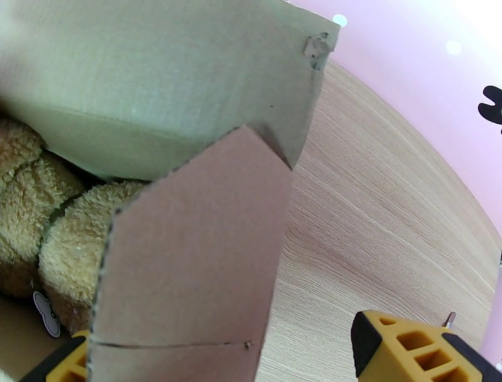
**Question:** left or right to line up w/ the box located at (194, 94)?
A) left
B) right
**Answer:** A

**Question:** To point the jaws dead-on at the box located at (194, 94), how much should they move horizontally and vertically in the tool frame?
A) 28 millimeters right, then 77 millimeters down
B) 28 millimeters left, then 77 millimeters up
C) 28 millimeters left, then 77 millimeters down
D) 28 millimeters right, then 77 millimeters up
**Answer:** B

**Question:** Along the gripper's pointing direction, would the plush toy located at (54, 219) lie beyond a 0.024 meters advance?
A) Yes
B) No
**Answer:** A

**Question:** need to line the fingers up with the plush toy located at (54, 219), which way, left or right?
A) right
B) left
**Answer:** B

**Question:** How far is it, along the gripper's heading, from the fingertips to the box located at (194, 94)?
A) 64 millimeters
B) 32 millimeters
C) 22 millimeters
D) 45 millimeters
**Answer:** D

